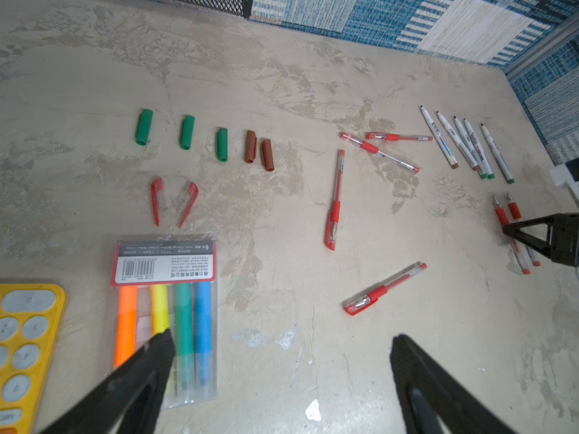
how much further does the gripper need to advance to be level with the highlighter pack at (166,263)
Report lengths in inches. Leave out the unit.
5.0

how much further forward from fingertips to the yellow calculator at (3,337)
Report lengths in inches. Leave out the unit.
2.5

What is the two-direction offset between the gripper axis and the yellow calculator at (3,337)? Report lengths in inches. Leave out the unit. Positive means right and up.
-8.6, -3.1

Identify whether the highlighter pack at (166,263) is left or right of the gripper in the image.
left

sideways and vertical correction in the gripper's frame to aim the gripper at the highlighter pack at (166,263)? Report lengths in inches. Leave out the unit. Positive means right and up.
-4.5, -2.4

